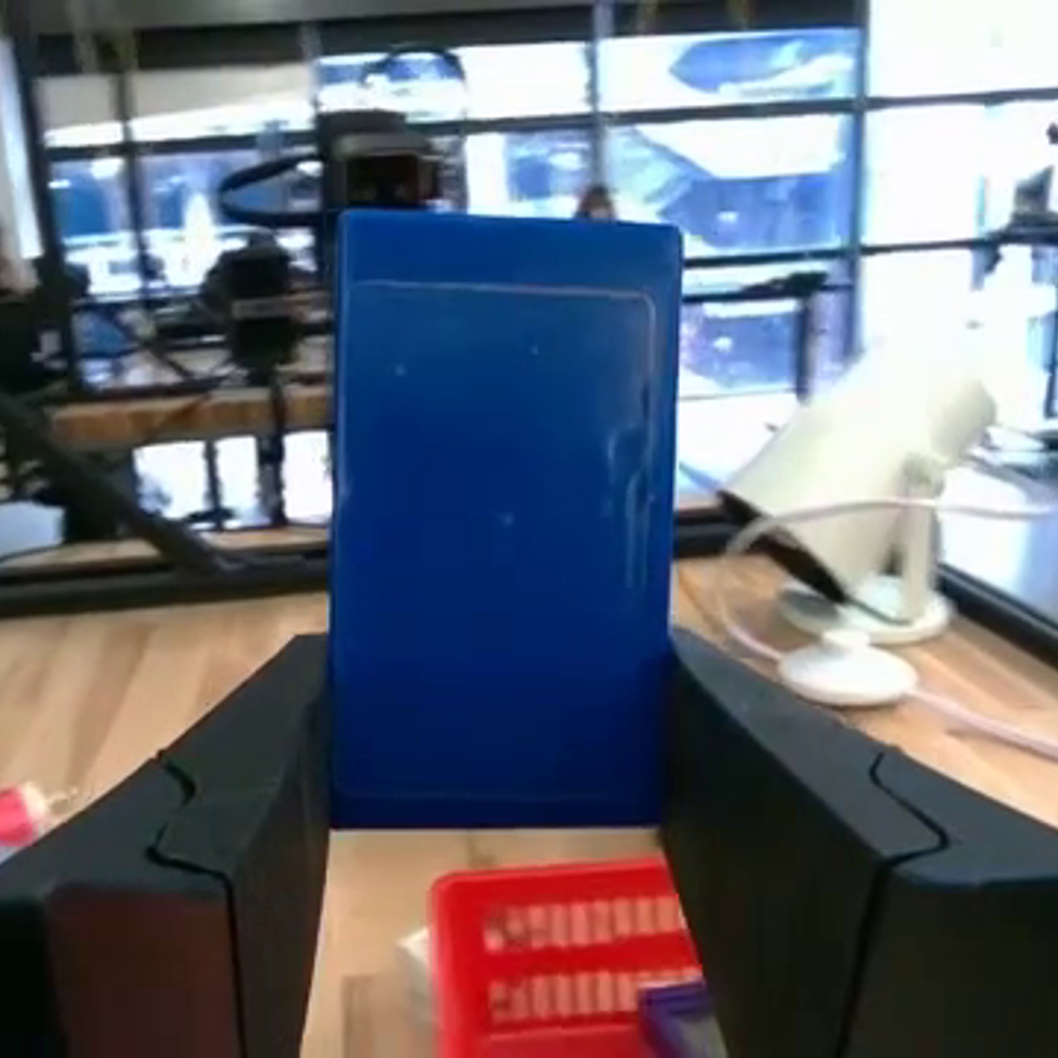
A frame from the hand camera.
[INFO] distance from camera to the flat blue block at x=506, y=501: 10.0 cm
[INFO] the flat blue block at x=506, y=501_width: 3.5 cm
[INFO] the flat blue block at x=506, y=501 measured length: 6.4 cm
